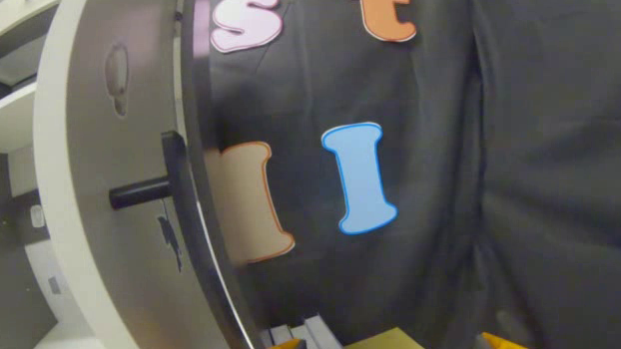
Operator: Quick one: how much further out is pixel (388,261) than pixel (572,53)? Roughly is fine. Answer in a sentence.
Robot: Depth difference is 28 centimeters.
Operator: Quick one: how much further out is pixel (504,94) than pixel (546,225)? Roughly is fine. Answer in a sentence.
Robot: Depth difference is 9 centimeters.
Operator: Let me check the distance from pixel (572,53) to pixel (546,225). Roughly is fine. Tell me briefly.
Robot: Just about 44 centimeters.
Operator: From the camera, how far is pixel (257,125)? Roughly is fine. Answer in a sentence.
Robot: The depth is 67 centimeters.
Operator: How far into the scene is pixel (296,9), counting from the camera? Roughly is fine. Answer in a sentence.
Robot: It's about 69 centimeters away.
